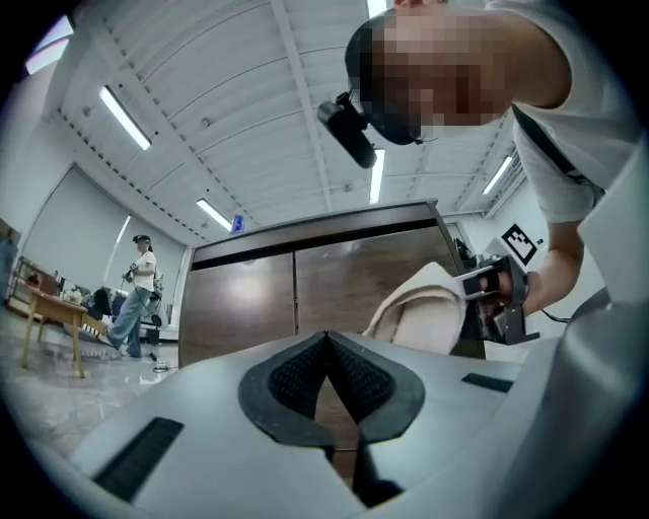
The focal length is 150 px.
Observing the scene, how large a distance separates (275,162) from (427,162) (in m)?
2.890

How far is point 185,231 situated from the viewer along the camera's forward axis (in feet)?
11.387

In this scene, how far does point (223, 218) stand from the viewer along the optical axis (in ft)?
9.540

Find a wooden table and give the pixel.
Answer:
(51, 315)

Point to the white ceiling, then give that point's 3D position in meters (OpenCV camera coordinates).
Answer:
[255, 122], at (-1.024, -1.973, 1.686)

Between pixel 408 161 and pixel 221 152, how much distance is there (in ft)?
11.381

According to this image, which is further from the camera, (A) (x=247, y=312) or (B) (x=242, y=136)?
(B) (x=242, y=136)

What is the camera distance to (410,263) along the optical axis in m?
0.317

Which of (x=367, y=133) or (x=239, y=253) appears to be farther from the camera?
(x=367, y=133)

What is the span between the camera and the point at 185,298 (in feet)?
1.265

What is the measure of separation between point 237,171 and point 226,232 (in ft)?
7.268

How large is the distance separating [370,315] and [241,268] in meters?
0.341

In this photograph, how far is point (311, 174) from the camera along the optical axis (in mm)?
2750

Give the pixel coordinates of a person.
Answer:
[135,294]

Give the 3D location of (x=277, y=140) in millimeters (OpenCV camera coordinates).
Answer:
(-758, -1851, 2026)

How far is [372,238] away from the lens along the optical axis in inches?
13.84

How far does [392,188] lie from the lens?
323.2cm

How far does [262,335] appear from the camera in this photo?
311mm

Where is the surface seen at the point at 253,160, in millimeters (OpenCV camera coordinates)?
(-1259, -1681, 2270)

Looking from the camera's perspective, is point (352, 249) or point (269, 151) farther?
point (269, 151)
